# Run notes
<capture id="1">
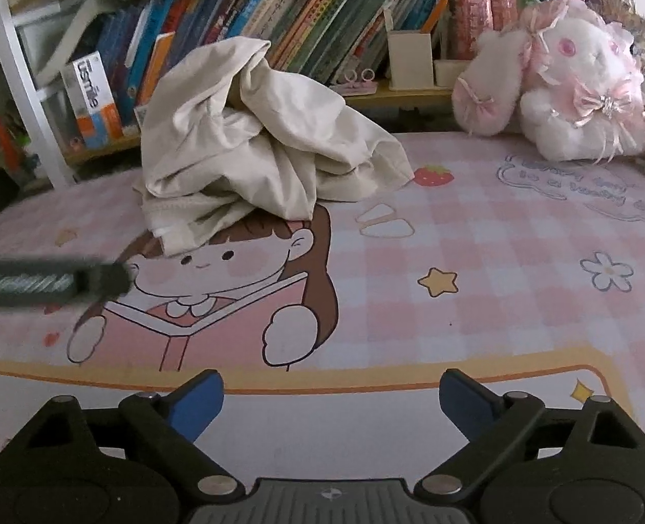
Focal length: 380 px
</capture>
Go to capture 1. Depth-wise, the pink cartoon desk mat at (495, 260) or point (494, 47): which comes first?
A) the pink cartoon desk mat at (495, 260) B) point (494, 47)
A) the pink cartoon desk mat at (495, 260)
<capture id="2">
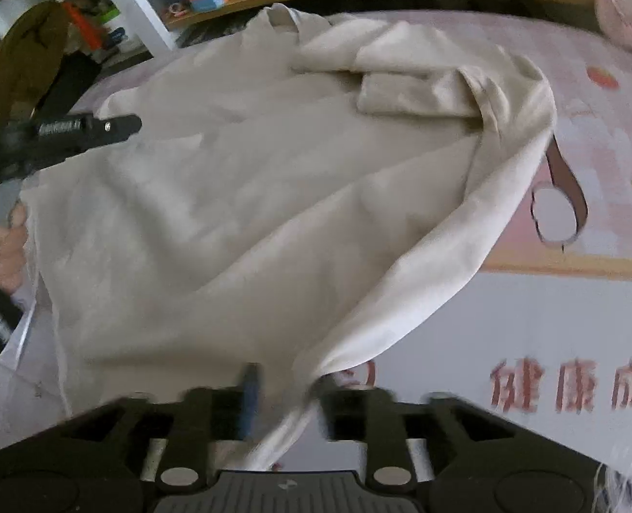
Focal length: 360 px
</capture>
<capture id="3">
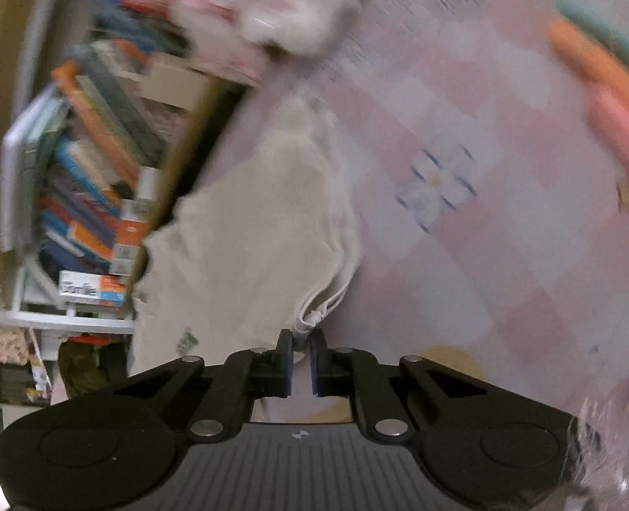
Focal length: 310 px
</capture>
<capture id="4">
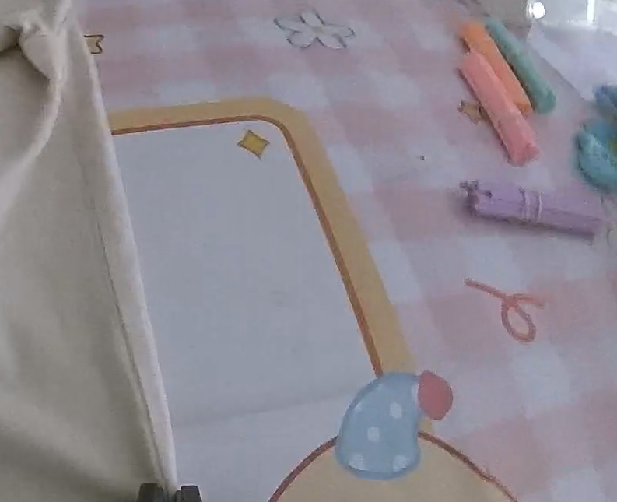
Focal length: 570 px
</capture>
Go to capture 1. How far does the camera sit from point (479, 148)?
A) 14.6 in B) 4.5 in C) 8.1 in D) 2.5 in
A) 14.6 in
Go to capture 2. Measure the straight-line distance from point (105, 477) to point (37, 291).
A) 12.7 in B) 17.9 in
A) 12.7 in
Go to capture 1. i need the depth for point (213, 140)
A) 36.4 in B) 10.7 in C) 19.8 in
B) 10.7 in
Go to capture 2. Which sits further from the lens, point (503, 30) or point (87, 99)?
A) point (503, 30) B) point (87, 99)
B) point (87, 99)
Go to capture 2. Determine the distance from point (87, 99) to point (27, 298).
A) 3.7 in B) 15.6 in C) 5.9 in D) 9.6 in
B) 15.6 in
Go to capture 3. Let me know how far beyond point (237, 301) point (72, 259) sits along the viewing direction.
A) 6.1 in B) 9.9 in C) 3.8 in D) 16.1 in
B) 9.9 in
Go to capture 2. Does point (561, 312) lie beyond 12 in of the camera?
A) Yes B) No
B) No
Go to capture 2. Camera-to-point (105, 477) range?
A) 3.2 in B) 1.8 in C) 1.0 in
B) 1.8 in
